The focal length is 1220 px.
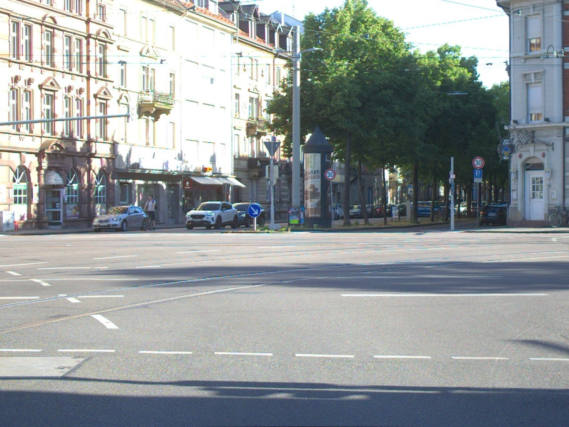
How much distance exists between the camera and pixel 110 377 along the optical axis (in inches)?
374

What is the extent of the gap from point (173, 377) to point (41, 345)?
7.48 feet

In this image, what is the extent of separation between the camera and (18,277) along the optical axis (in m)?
20.2

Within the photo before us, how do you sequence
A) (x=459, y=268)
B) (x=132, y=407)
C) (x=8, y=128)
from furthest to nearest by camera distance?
1. (x=8, y=128)
2. (x=459, y=268)
3. (x=132, y=407)

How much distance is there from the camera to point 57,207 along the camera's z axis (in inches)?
2747

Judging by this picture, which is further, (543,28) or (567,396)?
(543,28)

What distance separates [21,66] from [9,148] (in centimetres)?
472

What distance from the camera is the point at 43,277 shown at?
2005 centimetres

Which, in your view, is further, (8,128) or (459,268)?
(8,128)

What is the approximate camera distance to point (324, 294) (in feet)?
56.4

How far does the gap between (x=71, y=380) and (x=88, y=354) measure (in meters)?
1.52

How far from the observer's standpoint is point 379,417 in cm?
812

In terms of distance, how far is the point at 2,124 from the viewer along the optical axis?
5833cm

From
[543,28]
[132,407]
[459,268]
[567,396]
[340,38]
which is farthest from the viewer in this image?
[340,38]

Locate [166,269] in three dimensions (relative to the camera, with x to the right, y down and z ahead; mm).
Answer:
(-2146, 1004, 22189)

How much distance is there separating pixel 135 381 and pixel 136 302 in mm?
6292

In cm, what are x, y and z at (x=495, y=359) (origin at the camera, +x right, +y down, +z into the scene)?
(189, 130, 1093)

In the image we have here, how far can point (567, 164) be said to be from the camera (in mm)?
57509

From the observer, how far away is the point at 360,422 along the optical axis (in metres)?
8.01

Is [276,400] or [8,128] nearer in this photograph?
[276,400]

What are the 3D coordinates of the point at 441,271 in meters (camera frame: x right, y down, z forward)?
(2.81, 1.04, 21.79)

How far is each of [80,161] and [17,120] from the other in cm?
1305

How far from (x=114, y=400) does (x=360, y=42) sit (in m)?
60.5
